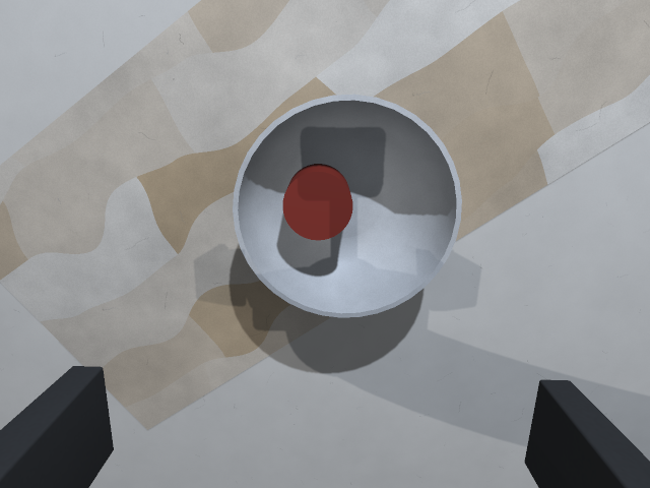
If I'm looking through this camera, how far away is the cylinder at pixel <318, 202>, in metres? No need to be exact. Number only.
0.25
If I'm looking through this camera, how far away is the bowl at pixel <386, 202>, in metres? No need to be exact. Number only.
0.28
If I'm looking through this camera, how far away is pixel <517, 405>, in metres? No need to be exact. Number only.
0.34
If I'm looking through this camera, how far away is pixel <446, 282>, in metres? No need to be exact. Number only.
0.31
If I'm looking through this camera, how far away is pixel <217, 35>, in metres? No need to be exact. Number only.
0.26
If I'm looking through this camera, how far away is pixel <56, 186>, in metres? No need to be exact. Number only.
0.29
